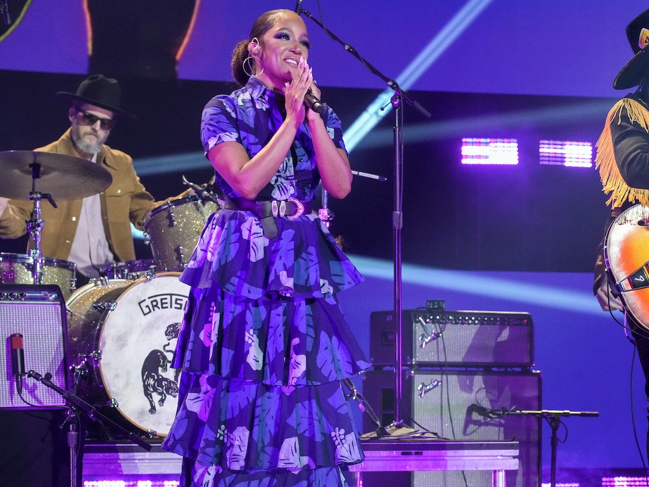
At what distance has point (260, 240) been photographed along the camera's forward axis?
18.0 ft

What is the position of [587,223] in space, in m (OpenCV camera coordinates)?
(1.78, -0.13, 13.11)

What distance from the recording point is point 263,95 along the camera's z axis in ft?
19.0

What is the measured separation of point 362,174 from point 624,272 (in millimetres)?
3019

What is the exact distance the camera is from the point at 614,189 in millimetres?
7052

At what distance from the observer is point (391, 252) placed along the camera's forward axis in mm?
12612

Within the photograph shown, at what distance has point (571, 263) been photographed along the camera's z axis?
13036 mm

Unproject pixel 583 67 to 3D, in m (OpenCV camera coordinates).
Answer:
(1.76, -1.19, 13.18)

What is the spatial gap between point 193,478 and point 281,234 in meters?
0.74

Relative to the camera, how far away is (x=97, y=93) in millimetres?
11487

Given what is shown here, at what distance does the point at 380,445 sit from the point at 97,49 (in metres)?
4.45

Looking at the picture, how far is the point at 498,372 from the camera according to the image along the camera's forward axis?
10.2 metres

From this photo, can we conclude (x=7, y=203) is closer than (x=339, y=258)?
No

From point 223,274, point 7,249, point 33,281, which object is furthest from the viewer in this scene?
point 7,249

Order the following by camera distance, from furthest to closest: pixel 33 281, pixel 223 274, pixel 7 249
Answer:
1. pixel 7 249
2. pixel 33 281
3. pixel 223 274

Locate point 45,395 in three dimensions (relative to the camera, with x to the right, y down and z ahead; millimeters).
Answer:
(-1025, 559, 7130)

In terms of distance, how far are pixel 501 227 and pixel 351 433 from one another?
756 centimetres

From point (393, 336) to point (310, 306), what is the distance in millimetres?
4796

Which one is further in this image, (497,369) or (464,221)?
(464,221)

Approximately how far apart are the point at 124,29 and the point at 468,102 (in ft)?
7.68

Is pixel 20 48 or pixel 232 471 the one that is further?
pixel 20 48

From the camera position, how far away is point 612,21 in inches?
520

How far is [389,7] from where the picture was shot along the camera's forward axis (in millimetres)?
12816
